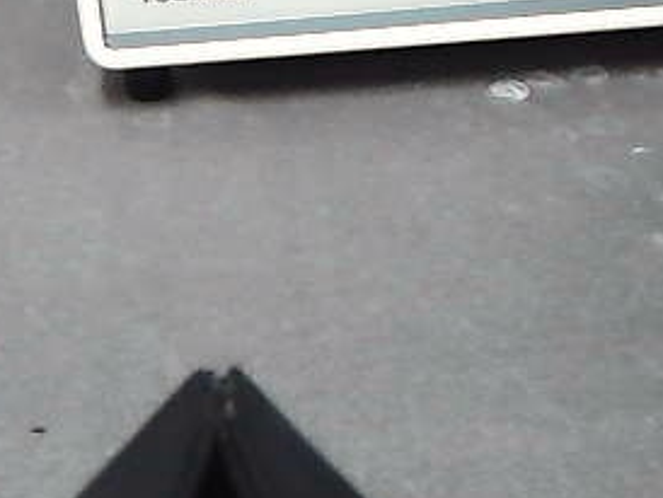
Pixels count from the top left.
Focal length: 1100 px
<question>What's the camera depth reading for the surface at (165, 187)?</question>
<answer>37.9 cm</answer>
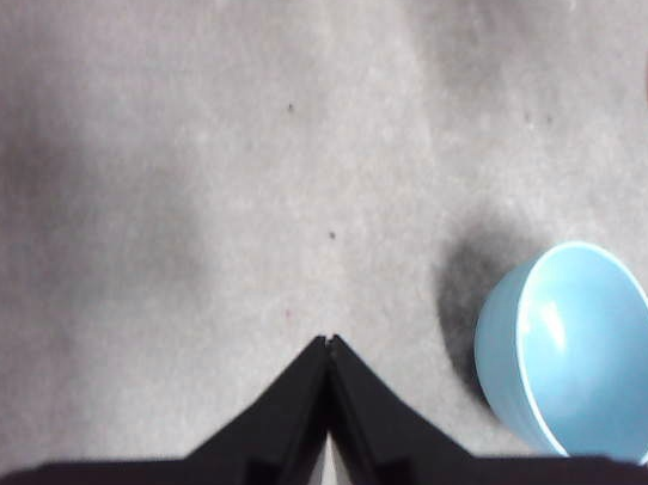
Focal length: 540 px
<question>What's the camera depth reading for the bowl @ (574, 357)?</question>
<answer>33.9 cm</answer>
